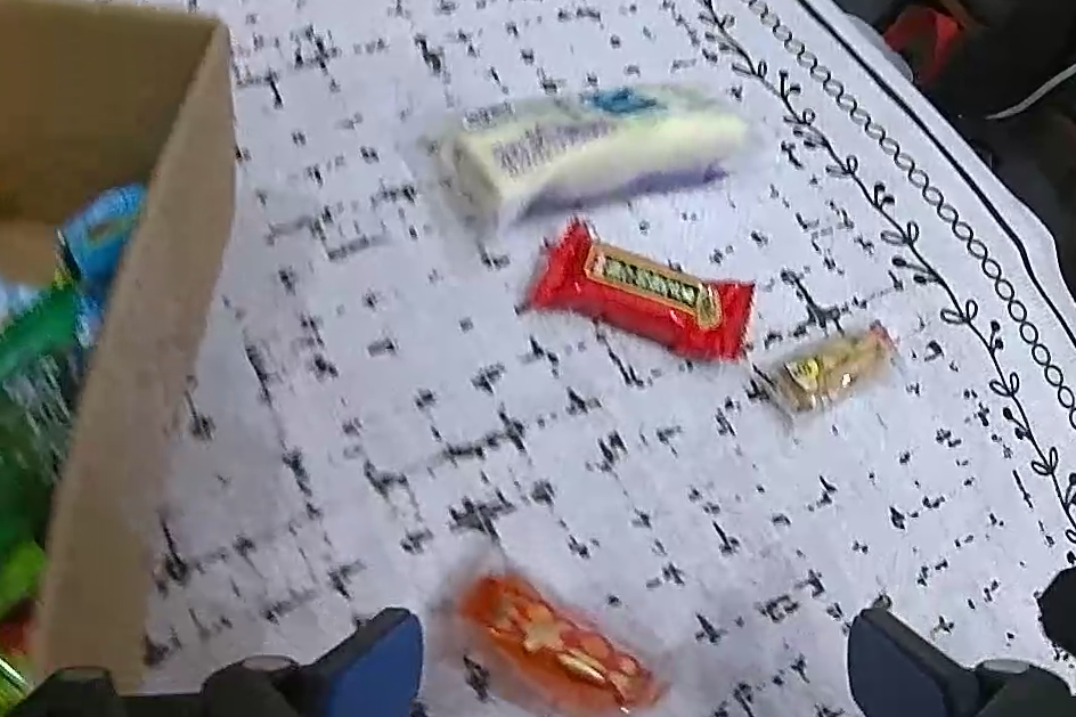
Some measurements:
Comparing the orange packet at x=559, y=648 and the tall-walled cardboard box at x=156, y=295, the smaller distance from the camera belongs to the tall-walled cardboard box.
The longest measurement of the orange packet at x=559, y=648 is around 5 cm.
